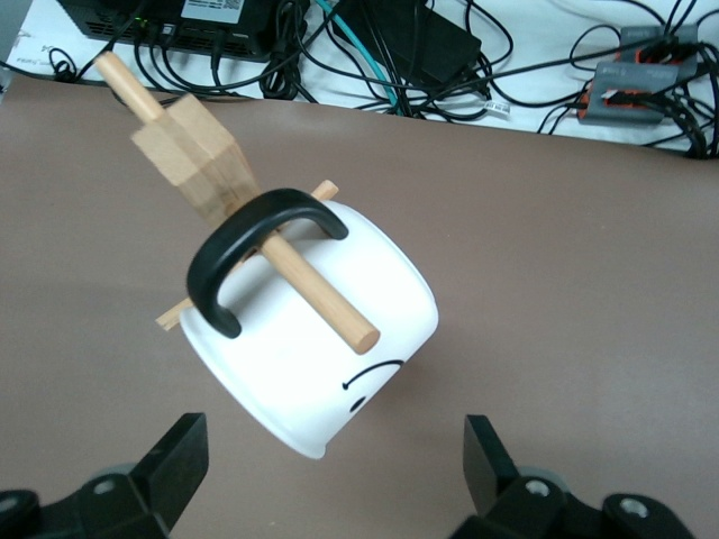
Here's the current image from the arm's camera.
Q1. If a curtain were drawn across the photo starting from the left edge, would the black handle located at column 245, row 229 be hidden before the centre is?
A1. Yes

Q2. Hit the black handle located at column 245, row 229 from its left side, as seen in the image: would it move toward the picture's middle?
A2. Yes

